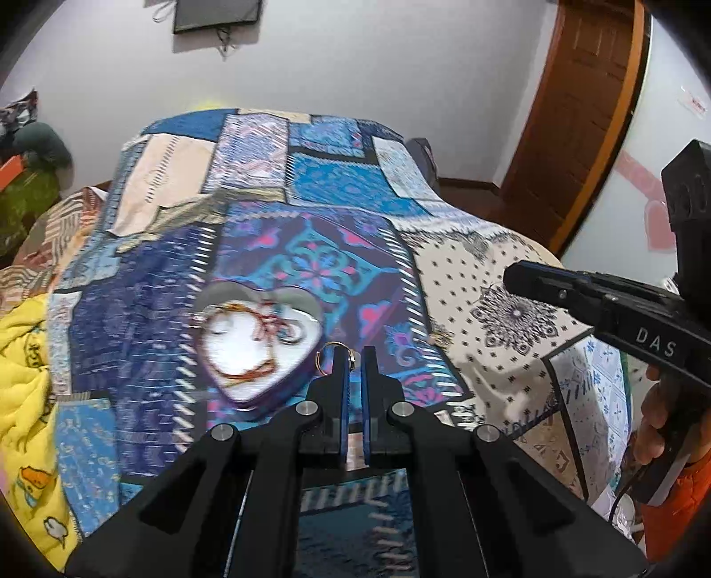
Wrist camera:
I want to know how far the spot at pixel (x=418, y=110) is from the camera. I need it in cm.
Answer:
137.1
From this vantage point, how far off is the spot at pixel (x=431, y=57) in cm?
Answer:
110.1
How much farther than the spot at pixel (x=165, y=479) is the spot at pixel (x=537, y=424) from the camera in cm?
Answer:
14.6
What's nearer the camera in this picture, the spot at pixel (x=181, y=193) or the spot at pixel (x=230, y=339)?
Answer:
spot at pixel (x=230, y=339)
